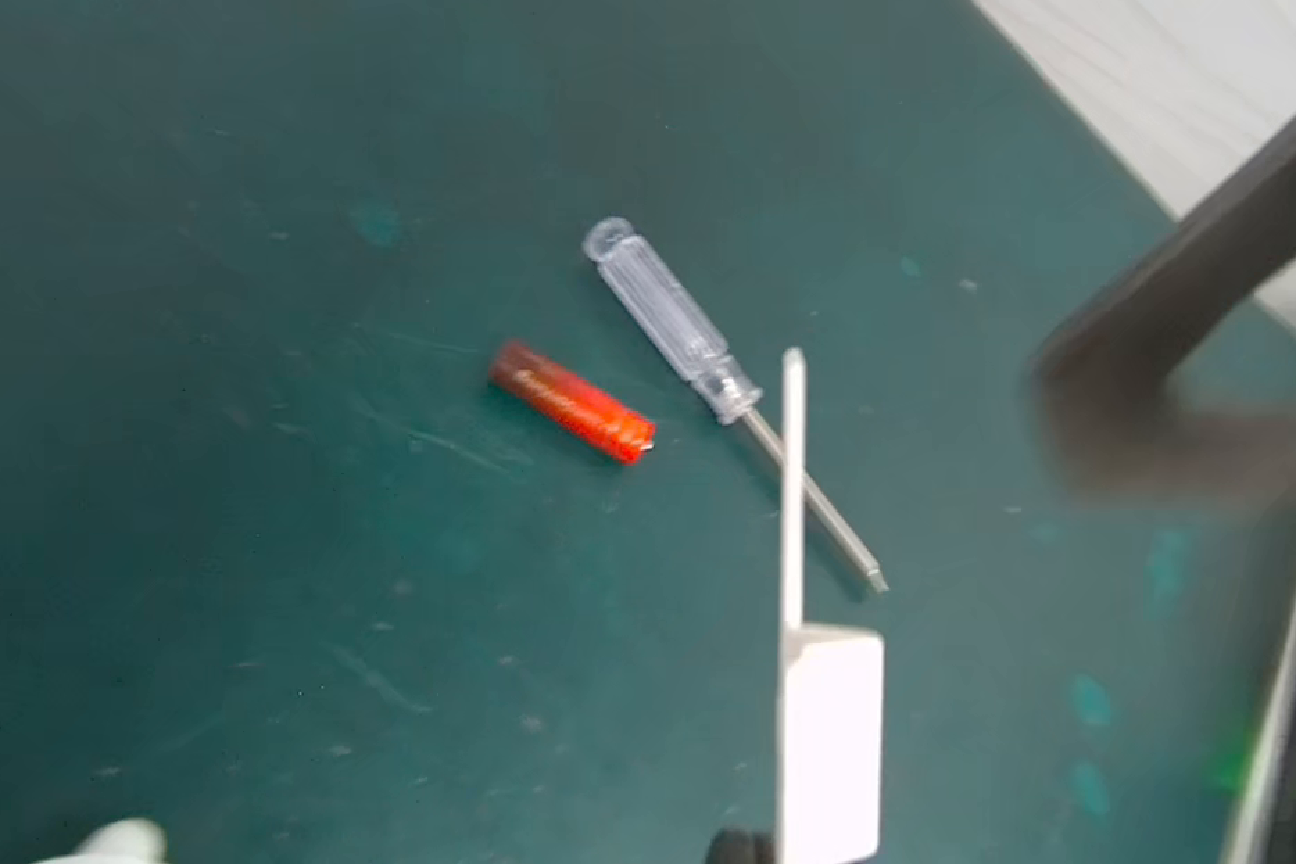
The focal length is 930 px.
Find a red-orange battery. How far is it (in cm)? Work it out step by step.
Location: (536, 379)
Edge pixels: (496, 355), (646, 449)
Span in the image = √((646 - 496)² + (449 - 355)²) = 177 px
Actual span ≈ 5.0 cm
Depth = focal length × actual span / span in the image = 930 × 5.0 / 177 = 26.3 cm
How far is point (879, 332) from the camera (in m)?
0.362
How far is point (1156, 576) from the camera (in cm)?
37.8
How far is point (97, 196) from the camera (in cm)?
23.7
